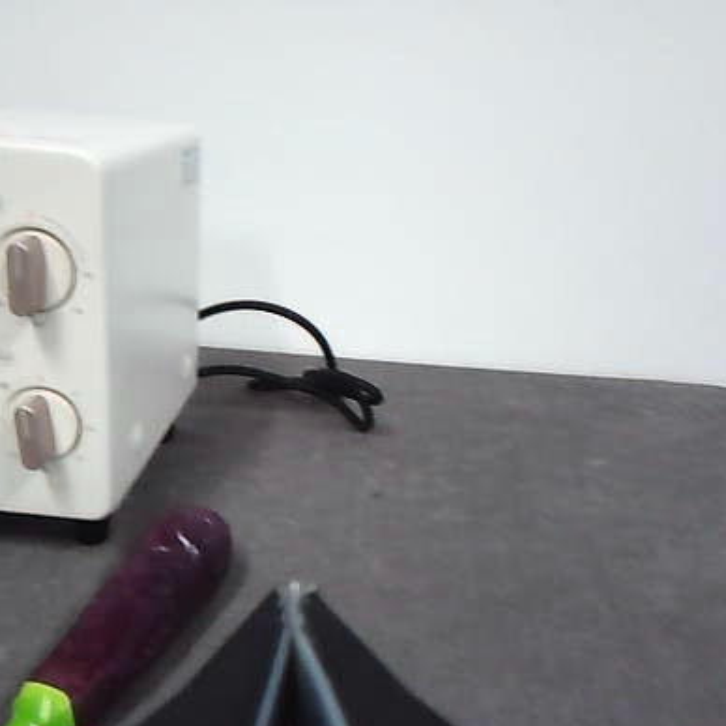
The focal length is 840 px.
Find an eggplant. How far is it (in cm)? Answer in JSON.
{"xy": [126, 627], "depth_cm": 34.6}
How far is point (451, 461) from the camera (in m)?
0.603
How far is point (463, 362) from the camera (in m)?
0.804
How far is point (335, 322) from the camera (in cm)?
79.5
